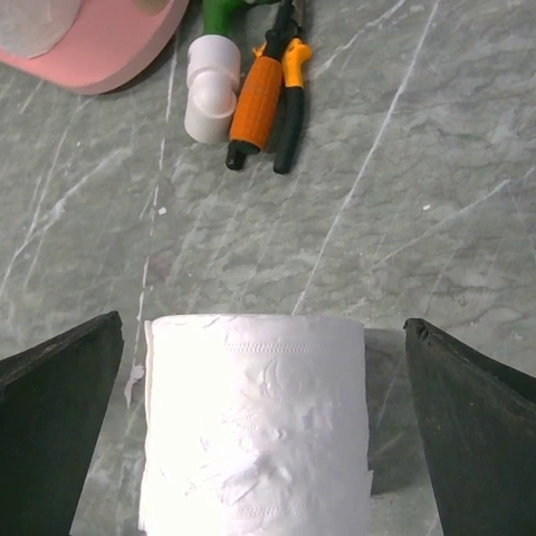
Is the roll at (254, 424) at a distance of less than 9 centimeters from the tips of the gripper fingers? (yes/no)
yes
